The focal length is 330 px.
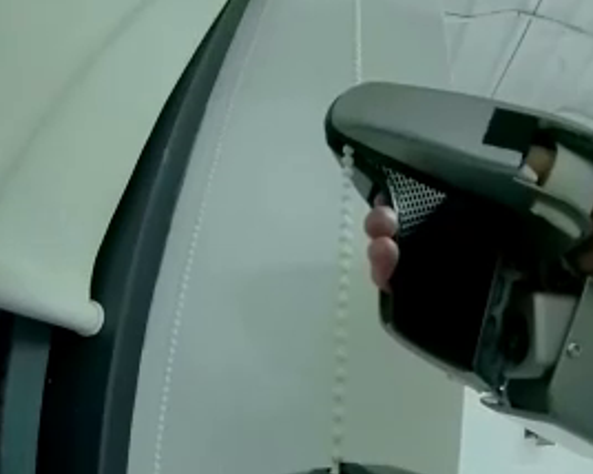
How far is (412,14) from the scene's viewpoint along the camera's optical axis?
0.35 meters

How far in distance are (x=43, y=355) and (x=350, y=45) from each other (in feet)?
1.23

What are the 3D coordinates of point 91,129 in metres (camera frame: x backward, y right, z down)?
(-0.192, -0.124, -0.070)

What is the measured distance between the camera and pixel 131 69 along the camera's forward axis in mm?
219

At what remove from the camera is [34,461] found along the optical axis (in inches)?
5.68

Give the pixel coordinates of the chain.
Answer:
(339,326)

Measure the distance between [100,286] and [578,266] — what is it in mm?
259

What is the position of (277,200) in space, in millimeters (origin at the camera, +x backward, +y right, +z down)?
(-261, -14, -28)

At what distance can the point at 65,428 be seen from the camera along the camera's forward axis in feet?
0.56

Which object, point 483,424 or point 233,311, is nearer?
point 233,311

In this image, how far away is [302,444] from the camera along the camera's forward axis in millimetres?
184

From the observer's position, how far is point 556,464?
3.960 feet

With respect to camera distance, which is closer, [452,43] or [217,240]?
[217,240]

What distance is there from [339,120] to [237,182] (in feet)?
0.51

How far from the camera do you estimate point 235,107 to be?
0.31m

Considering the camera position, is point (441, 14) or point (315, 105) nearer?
point (315, 105)

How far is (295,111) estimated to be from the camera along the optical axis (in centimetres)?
29.8

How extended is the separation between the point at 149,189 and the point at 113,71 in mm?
83
